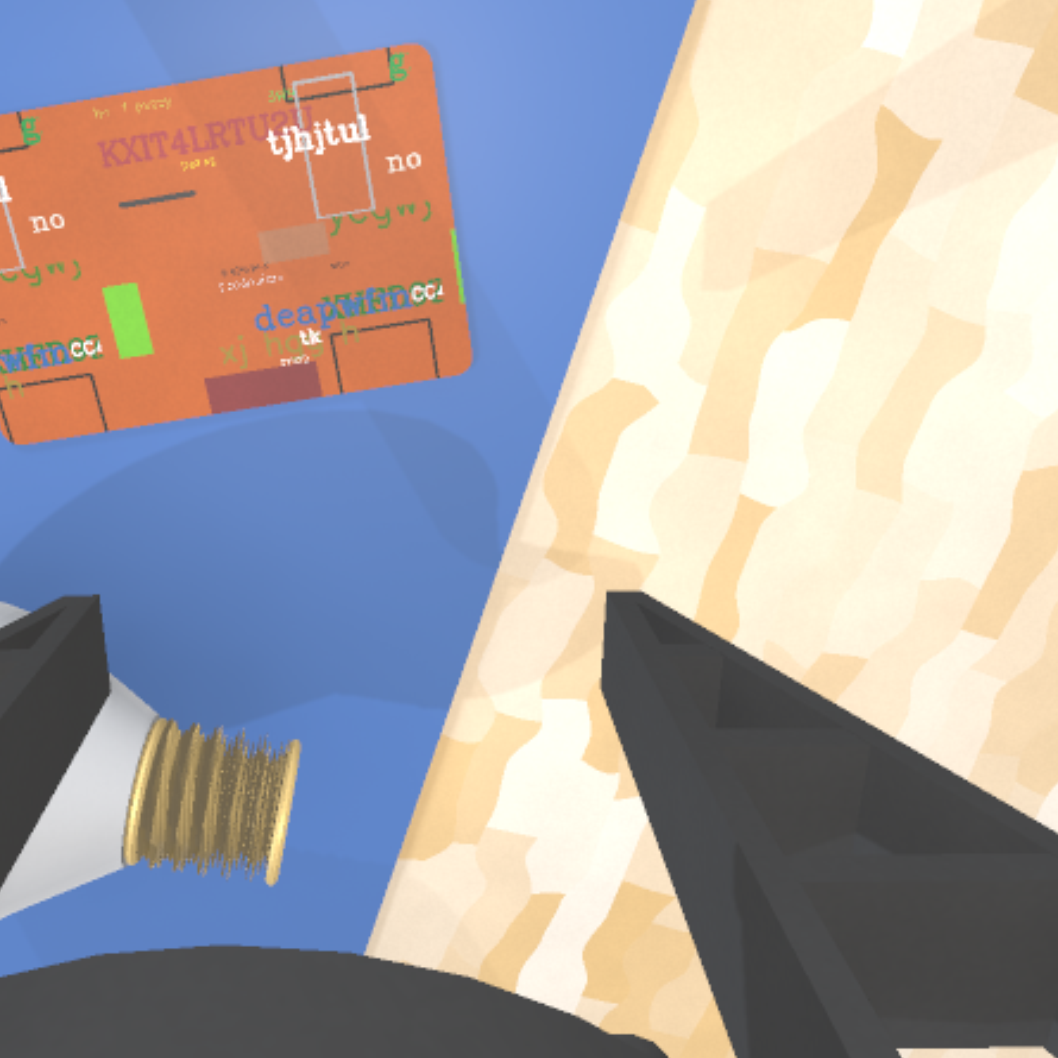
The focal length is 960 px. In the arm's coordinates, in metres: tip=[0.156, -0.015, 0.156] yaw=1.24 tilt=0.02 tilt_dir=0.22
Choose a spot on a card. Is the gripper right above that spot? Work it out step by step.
Card: at (203, 243)
Where the gripper would land: (366, 497)
Gap right in the picture ≈ -0.026 m
Gap up in the picture ≈ 0.046 m
Picture right, in the arm's axes = (cos(yaw), sin(yaw)) = (cos(1.24), sin(1.24)) = (0.325, 0.946)
Picture up, in the arm's axes = (-sin(yaw), cos(yaw)) = (-0.946, 0.325)
Move = gap right · picture right + gap up · picture up = -0.026 · (0.325, 0.946) + 0.046 · (-0.946, 0.325) = (-0.052, -0.010) m
Target = tip + move = (0.156, -0.015) + (-0.052, -0.010) = (0.104, -0.025) m
Distance to move = √((-0.052)² + (-0.010)²) = 0.053 m
Lined up (within 0.02 m)? 0.053 ≥ 0.02, so no
